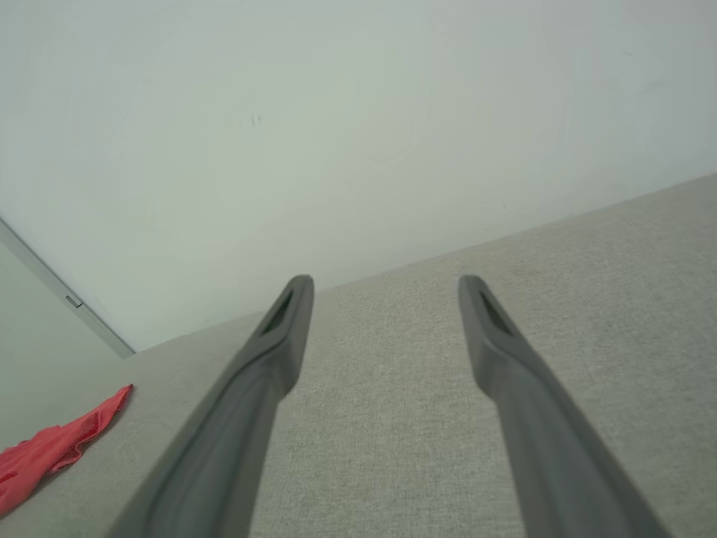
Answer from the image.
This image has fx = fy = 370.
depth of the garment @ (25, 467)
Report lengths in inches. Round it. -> I'd estimate 17in.
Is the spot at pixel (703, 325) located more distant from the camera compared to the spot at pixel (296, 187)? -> nope
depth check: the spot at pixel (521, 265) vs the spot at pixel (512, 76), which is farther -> My answer is the spot at pixel (512, 76).
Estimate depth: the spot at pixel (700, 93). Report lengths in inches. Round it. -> Somewhere near 17in.
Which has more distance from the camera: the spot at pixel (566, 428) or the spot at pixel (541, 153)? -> The spot at pixel (541, 153) is the more distant one.
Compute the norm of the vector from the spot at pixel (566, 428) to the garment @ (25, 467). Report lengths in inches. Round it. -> Somewhere around 23in.
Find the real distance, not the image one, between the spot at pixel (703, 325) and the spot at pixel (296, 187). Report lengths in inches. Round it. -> 22in or so.
